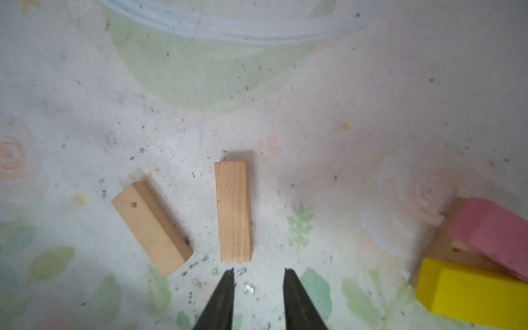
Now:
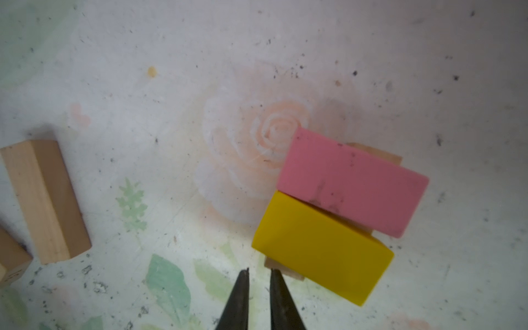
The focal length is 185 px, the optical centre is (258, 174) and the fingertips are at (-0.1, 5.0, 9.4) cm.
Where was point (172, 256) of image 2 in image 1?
[324, 272]
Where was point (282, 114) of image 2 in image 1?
[444, 178]
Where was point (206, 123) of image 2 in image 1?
[381, 172]
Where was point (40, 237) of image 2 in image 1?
[227, 239]
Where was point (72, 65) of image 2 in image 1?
[279, 107]
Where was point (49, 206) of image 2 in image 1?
[244, 216]
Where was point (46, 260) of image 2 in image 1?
[225, 258]
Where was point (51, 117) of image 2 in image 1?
[248, 142]
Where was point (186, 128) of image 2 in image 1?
[363, 173]
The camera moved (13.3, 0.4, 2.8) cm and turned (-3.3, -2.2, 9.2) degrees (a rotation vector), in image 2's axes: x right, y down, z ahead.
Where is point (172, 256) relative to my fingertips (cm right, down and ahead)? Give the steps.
In image 1: (324, 272)
Lens distortion: small
Corrected for the turn = (324, 272) rotated by (3.3, 2.2, -9.2) degrees = (344, 248)
Parallax in x = 344 - 172 = 172 px
Pixels from centre = 344 - 258 = 86 px
Depth = (focal length * move right - pixels from centre * move ahead) / parallax = (185 * 13.3 - 86 * 2.8) / 172 = (2460.5 - 240.8) / 172 = 2219.7 / 172 = 12.9 cm
Right of the camera ~ -6.0 cm
Down from the camera ~ 5.3 cm
Offset = (right, down, depth) - fingertips = (-6.0, 5.3, 12.9) - (-0.1, 5.0, 9.4) = (-5.9, 0.3, 3.5) cm
Would closing now pinch that exact spot? no
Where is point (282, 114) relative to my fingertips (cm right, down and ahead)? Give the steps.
In image 1: (444, 178)
Lens distortion: small
Corrected for the turn = (444, 178) rotated by (3.3, 2.2, -9.2) degrees = (457, 136)
Parallax in x = 457 - 282 = 175 px
Pixels from centre = 457 - 258 = 199 px
Depth = (focal length * move right - pixels from centre * move ahead) / parallax = (185 * 13.3 - 199 * 2.8) / 175 = (2460.5 - 557.2) / 175 = 1903.3 / 175 = 10.9 cm
Right of the camera ~ 1.4 cm
Down from the camera ~ -3.3 cm
Offset = (right, down, depth) - fingertips = (1.4, -3.3, 10.9) - (-0.1, 5.0, 9.4) = (1.5, -8.3, 1.5) cm
Would closing now pinch that exact spot? no
